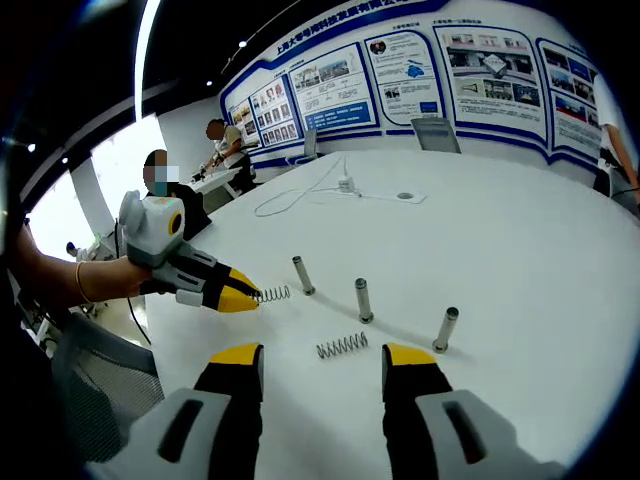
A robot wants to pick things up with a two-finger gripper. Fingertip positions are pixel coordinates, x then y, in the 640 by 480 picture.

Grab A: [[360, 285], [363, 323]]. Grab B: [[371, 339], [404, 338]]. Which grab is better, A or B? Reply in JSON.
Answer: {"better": "A", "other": "misses"}

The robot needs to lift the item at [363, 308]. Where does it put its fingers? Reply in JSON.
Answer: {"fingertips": [[350, 302], [378, 301]]}

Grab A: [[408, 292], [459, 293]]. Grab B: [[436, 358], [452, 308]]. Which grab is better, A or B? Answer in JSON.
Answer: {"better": "B", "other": "misses"}

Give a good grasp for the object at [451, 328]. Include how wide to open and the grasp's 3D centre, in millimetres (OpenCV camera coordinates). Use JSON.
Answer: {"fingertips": [[416, 327], [473, 333]], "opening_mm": 57, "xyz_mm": [110, 76, 156]}

